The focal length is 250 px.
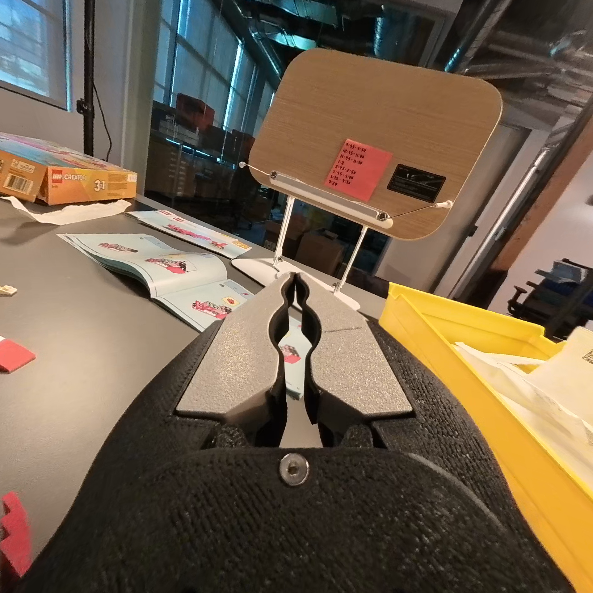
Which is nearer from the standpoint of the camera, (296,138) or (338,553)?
(338,553)

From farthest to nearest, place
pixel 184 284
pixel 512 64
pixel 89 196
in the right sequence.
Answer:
pixel 512 64 > pixel 89 196 > pixel 184 284

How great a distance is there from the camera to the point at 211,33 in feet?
12.494

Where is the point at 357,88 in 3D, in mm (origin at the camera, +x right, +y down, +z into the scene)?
(96, -327, 391)

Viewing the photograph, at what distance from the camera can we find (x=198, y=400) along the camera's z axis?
0.221 feet

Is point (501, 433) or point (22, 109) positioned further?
point (22, 109)

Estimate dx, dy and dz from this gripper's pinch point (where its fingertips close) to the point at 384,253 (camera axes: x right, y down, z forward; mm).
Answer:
(1366, -659, 3728)

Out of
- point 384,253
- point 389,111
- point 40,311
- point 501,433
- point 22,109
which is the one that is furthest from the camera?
point 384,253

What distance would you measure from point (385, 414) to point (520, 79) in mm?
4462

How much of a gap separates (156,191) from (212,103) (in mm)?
2157

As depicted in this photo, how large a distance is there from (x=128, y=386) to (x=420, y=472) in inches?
7.64

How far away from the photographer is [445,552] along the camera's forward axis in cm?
4.0

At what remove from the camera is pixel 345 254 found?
3.992m

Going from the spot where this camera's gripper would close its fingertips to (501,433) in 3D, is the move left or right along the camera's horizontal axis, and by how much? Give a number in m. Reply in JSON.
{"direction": "right", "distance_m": 0.107}

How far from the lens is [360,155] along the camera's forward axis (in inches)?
15.24

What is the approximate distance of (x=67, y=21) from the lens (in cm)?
232.3

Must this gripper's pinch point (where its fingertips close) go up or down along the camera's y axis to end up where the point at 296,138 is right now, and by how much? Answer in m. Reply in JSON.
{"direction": "up", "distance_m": 0.252}

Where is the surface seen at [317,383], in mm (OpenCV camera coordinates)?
(6, 25, 72)

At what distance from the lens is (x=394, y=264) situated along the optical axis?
390.5 cm

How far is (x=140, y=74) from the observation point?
9.010 ft

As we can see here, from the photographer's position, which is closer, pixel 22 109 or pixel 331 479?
pixel 331 479

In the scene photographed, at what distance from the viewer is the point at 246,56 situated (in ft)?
15.376

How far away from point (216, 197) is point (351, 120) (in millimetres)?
4427

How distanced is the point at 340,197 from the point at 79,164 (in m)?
0.485

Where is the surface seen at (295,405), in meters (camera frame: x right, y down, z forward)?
(-0.001, 0.093, 0.214)

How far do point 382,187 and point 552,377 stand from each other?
29.9 cm

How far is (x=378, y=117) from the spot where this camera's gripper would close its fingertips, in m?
0.367
